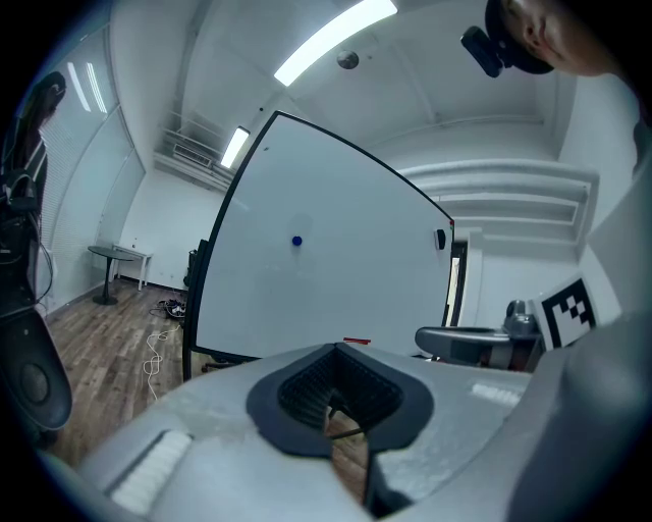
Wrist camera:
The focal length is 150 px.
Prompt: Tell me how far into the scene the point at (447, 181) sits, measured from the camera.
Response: 35.5 inches

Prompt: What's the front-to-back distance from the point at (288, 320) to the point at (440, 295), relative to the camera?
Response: 12.3 inches

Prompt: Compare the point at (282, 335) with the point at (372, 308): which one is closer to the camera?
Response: the point at (282, 335)

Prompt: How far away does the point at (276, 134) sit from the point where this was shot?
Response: 17.6 inches

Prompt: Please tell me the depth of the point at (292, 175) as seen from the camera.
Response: 18.5 inches

